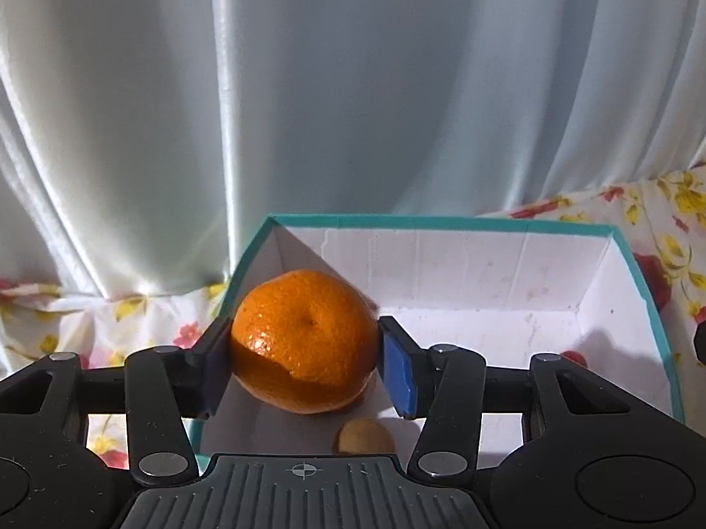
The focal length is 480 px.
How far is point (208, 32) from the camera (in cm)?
30.9
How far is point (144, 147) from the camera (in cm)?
34.9
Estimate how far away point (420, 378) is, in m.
0.099
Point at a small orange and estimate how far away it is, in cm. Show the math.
Location: (306, 330)
Edges: (234, 318), (375, 365)
Size in the image = sqrt((375 - 234)**2 + (365 - 318)**2) = 149 px
Real size ~ 4.2 cm
Distance = focal length * real size / size in the image = 480 * 4.2 / 149 = 13.5 cm
